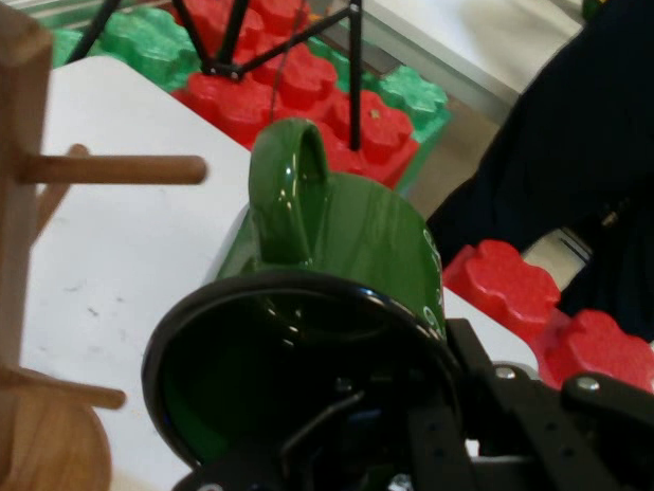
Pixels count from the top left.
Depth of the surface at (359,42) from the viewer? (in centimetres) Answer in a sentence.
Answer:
The camera is 78.2 centimetres from the surface at (359,42).
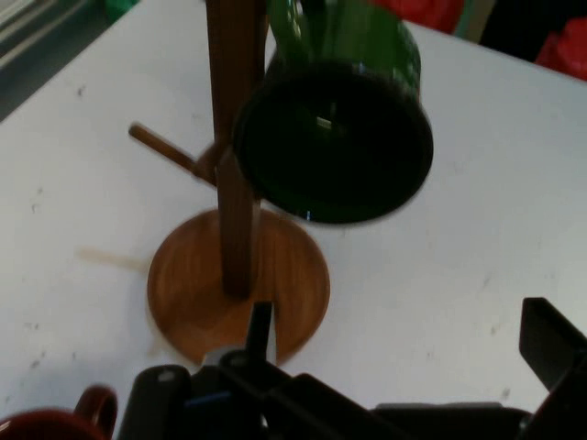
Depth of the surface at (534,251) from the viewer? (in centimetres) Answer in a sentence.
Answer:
The camera is 51.4 centimetres from the surface at (534,251).
